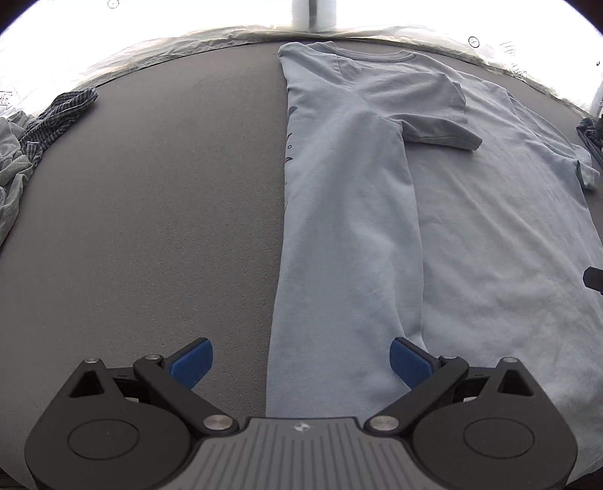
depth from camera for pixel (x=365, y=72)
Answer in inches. 12 inches
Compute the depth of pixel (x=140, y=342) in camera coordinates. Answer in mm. 185 millimetres
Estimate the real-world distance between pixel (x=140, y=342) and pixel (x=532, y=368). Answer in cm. 31 centimetres
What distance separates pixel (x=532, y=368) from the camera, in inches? 6 inches
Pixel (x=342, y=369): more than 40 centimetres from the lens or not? no
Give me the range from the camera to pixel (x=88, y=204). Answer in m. 0.25 metres
